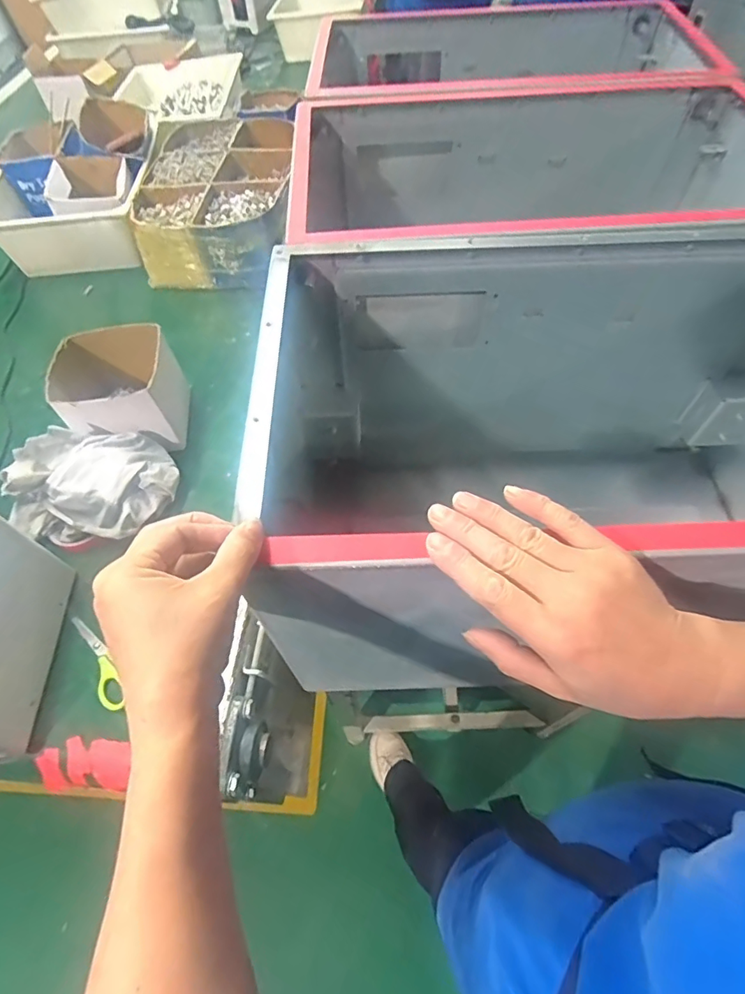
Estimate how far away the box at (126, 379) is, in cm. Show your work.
Edges: (44, 389), (190, 388)
Real span ≈ 20.1 cm
Span in pixels = √((190 - 44)² + (389 - 388)²) = 146 px
Focal length ≈ 500 px
Depth = focal length · real span / span in pixels = 500 · 20.1 / 146 = 68.8 cm
